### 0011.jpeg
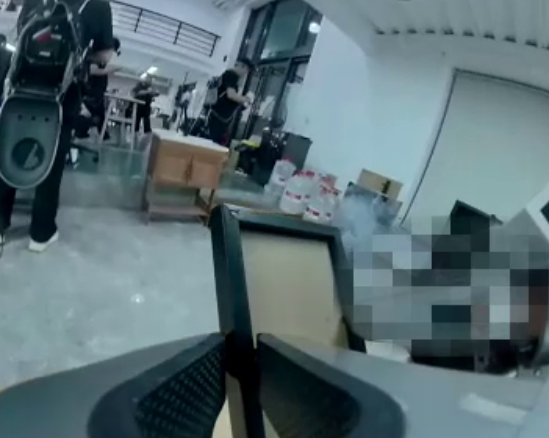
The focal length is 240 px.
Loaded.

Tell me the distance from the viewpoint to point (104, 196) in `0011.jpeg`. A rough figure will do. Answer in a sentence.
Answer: I'd say 1.8 m.
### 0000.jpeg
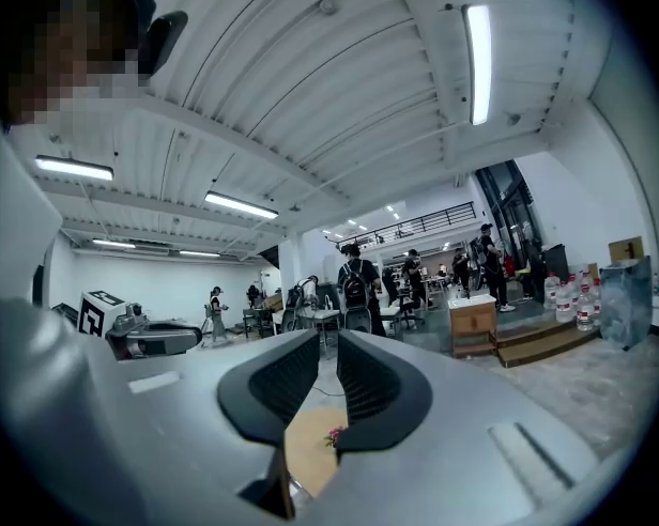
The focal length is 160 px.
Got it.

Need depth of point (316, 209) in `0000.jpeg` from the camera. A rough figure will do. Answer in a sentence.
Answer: I'd estimate 3.4 m.
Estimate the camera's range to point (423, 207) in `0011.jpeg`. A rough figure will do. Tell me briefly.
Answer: Around 2.8 m.
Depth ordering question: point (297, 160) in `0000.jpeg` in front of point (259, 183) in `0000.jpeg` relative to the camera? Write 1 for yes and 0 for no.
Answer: 1
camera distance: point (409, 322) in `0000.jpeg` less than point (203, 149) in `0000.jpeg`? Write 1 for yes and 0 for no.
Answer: 0
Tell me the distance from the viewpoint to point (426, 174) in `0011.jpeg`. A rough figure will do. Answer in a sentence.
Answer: That's 2.8 m.
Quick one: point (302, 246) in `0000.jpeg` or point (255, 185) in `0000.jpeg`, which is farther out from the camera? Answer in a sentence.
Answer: Point (302, 246) in `0000.jpeg` sits farther back.
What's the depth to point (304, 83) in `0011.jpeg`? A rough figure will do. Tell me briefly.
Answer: Depth: 4.0 m.
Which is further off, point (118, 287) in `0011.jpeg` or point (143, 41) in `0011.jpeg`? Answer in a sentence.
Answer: Point (143, 41) in `0011.jpeg` lies farther out.
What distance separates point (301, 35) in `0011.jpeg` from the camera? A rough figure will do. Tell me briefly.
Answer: Close to 4.1 m.
